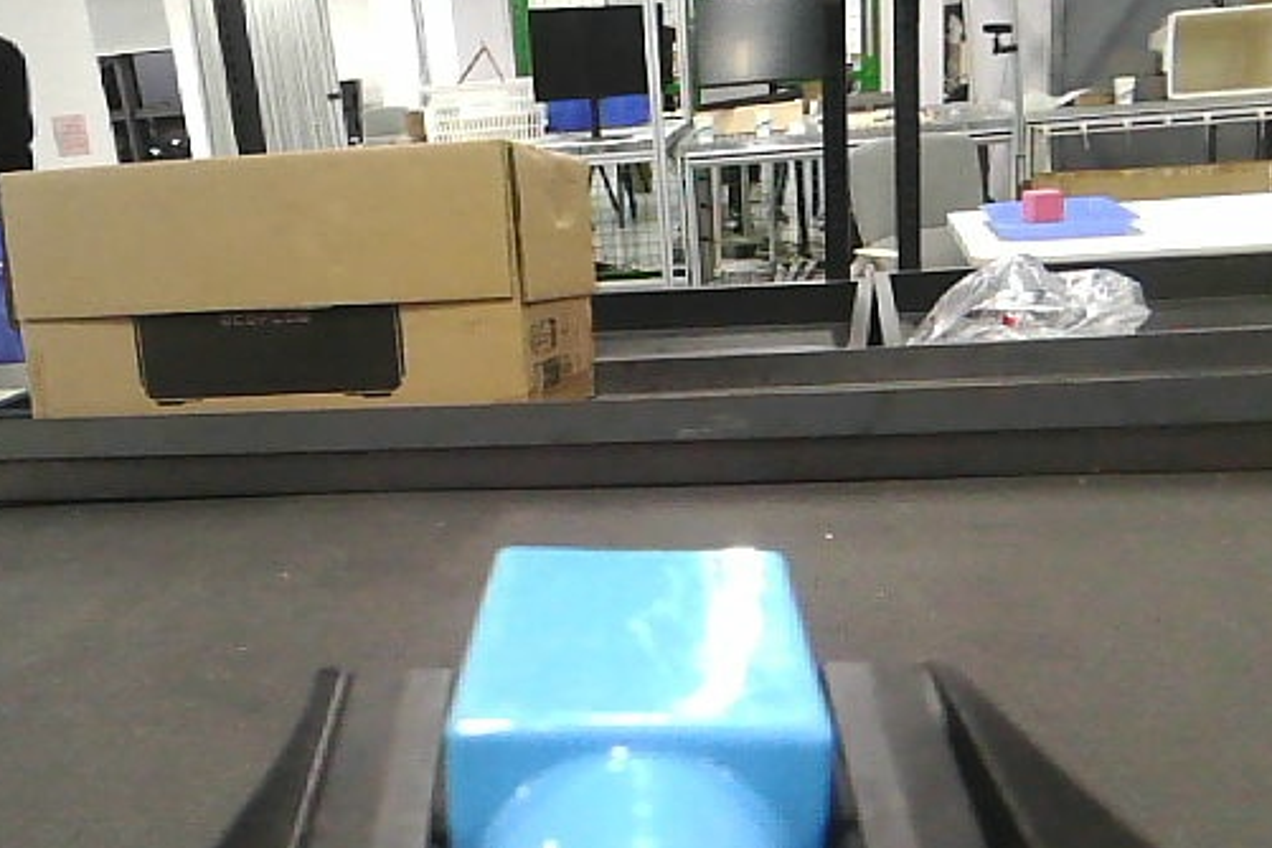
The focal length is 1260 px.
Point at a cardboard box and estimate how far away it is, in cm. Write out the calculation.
Pixel: (364, 275)
Edges: (11, 294), (592, 267)
Span in pixels = sqrt((592 - 11)^2 + (294 - 267)^2) = 582 px
True span ≈ 49.8 cm
Depth = focal length * true span / span in pixels = 1260 * 49.8 / 582 = 107.8 cm
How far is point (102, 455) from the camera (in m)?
1.09
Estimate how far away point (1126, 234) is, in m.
2.05
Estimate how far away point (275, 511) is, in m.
1.05
